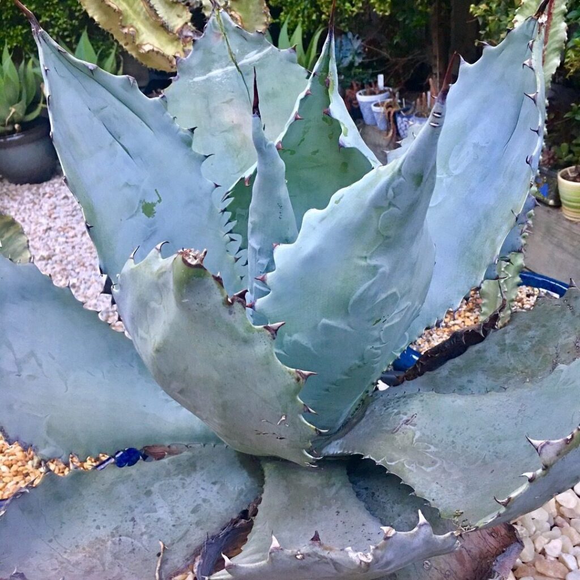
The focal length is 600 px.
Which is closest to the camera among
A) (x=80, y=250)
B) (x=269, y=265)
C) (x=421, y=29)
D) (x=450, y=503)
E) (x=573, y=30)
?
(x=450, y=503)

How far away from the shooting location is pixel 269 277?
667 millimetres

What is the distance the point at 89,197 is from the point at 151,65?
109 inches

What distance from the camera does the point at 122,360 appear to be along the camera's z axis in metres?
0.90

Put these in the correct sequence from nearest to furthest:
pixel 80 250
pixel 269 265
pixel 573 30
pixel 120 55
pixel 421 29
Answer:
pixel 269 265
pixel 573 30
pixel 80 250
pixel 421 29
pixel 120 55

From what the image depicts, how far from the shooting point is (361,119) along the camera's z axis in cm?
354

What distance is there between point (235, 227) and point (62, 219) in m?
2.43

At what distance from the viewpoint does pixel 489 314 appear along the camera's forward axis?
1281 mm

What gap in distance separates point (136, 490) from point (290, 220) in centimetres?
41

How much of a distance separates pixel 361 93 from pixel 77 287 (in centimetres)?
196

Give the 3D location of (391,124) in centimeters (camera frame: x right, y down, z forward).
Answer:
(51, -84, 306)

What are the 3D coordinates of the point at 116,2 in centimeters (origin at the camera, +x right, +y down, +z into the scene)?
(-93, -155, 324)

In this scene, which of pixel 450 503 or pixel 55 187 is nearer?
pixel 450 503

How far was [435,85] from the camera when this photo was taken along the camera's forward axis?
2.82 m

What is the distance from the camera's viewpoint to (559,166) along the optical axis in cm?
232

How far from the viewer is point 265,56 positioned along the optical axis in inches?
39.7

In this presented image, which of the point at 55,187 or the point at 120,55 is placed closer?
the point at 55,187

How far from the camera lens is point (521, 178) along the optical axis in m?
0.79

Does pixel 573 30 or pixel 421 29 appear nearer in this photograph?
pixel 573 30

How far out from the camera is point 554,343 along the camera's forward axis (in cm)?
87

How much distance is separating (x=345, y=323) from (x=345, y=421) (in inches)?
7.7

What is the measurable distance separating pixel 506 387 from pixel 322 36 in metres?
3.79

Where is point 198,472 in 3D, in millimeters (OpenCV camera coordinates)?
(-124, 247, 816)
